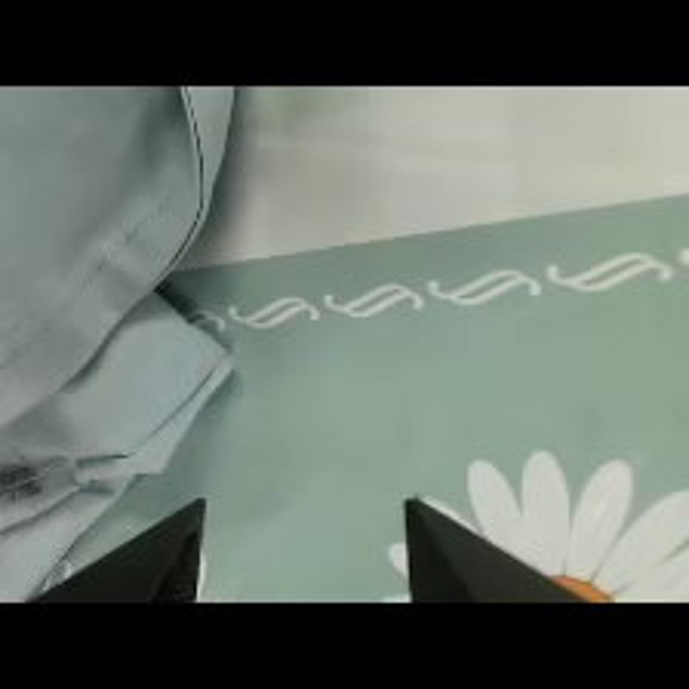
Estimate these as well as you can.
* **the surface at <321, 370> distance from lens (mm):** 240
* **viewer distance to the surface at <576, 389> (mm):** 214
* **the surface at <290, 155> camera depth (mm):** 228
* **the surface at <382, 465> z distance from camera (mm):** 240
